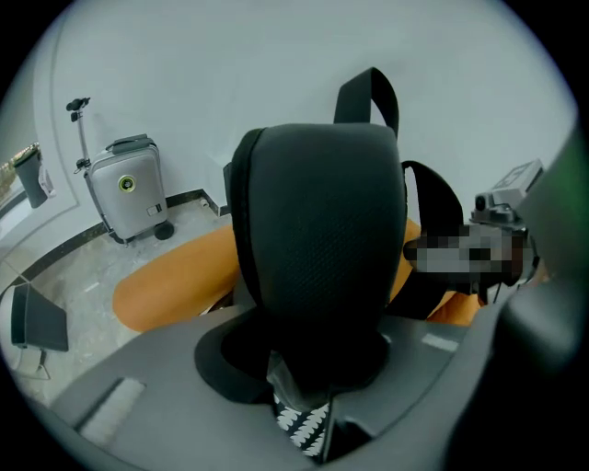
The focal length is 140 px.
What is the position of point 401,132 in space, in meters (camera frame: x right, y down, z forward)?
(0.351, -0.334, 0.321)

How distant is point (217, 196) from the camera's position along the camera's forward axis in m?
0.933

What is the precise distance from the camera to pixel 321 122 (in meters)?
0.449

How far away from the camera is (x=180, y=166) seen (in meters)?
0.718

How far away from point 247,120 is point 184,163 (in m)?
0.506

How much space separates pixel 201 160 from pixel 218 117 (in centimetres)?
31.8

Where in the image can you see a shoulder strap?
(439, 200)

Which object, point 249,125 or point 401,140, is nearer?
point 401,140

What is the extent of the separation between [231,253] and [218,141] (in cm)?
92.5

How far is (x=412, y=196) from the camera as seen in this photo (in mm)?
386

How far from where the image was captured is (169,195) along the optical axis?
0.797 meters

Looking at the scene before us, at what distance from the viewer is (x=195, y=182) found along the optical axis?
0.894m

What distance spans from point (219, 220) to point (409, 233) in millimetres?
1130

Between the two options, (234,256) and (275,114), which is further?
(275,114)

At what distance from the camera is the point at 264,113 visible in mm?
549

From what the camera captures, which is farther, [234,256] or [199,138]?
[199,138]

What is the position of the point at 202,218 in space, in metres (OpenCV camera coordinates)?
(-0.691, -0.119, 0.933)

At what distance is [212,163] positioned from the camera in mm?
804
